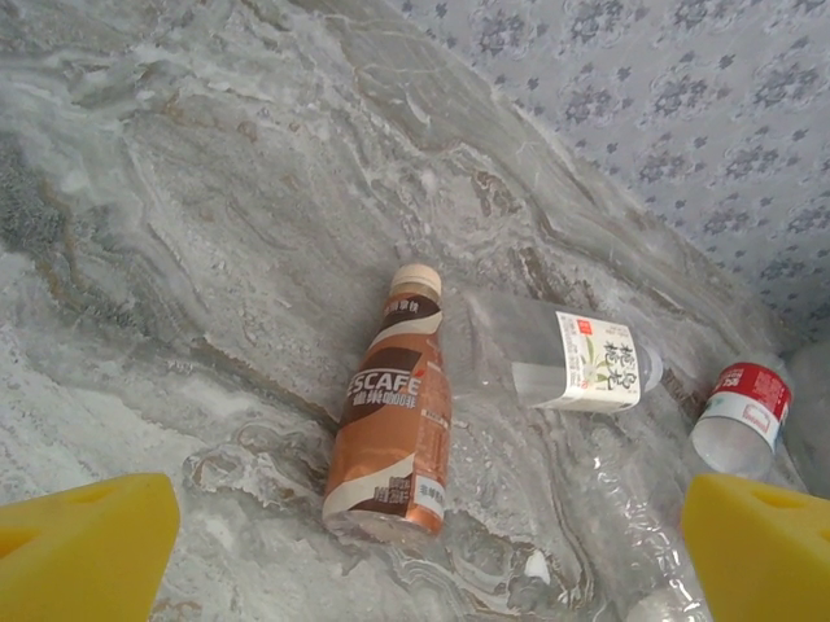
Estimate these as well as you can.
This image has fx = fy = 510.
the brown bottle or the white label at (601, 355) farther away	the white label
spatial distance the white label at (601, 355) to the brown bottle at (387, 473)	19.4 cm
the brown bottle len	16.3 cm
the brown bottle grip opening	5.4 cm
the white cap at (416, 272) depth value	32.4 cm
